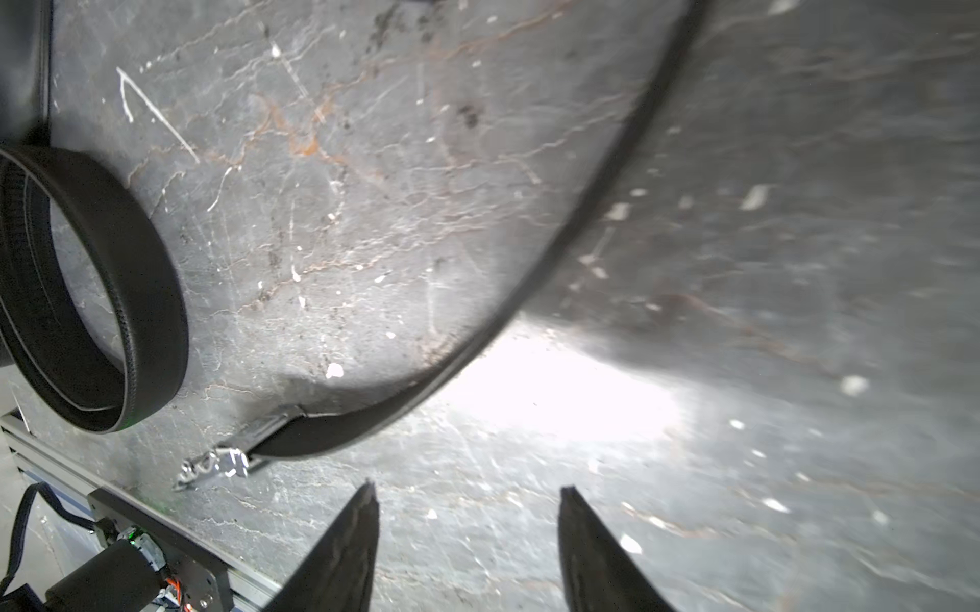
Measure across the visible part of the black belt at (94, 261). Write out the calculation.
Real size ≈ 17.6 cm
Endpoints: (94, 160), (94, 431)
Apparent size = 431 − 160 = 271 px
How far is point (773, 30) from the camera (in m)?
0.092
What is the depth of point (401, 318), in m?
0.162
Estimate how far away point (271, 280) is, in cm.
18.7
